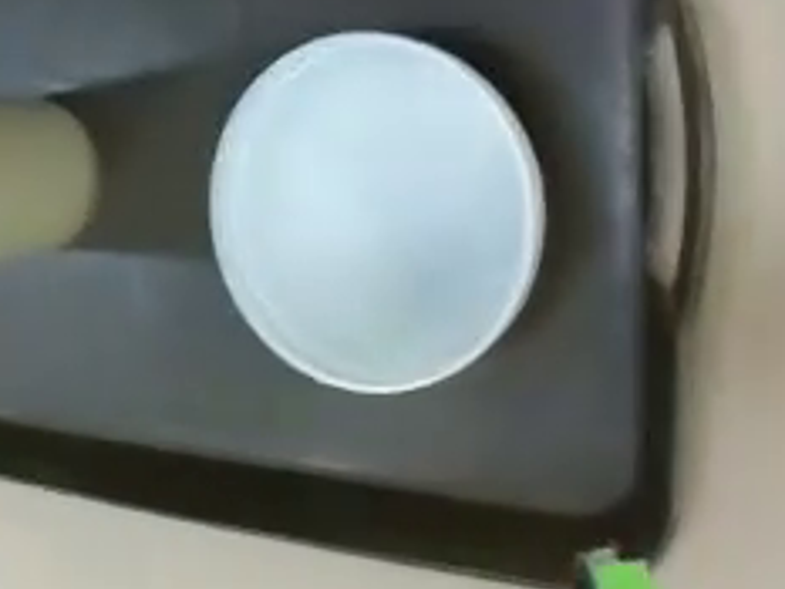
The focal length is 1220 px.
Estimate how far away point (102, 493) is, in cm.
50.8
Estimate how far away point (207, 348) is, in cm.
49.4
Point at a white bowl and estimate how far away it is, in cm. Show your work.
Location: (375, 166)
Opposite edges: (250, 86), (500, 336)
Size in pixels = √((500 - 250)² + (336 - 86)²) = 354 px
Physical size ≈ 11.6 cm
Depth = focal length × physical size / size in pixels = 1220 × 11.6 / 354 = 40.0 cm
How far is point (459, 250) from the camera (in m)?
0.407
